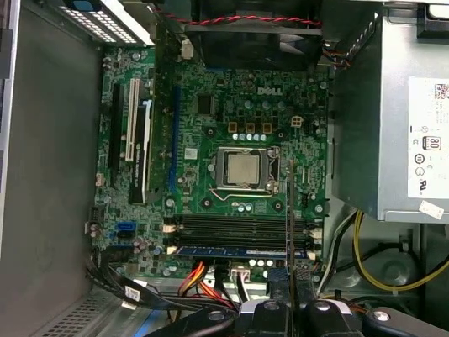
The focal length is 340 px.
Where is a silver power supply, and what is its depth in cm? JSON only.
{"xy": [419, 131], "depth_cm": 21.5}
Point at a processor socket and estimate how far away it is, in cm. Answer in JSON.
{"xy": [244, 169], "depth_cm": 34.8}
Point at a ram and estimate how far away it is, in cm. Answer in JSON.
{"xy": [290, 275], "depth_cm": 14.0}
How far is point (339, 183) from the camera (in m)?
0.328
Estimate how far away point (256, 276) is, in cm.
34.4
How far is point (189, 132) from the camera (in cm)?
35.5
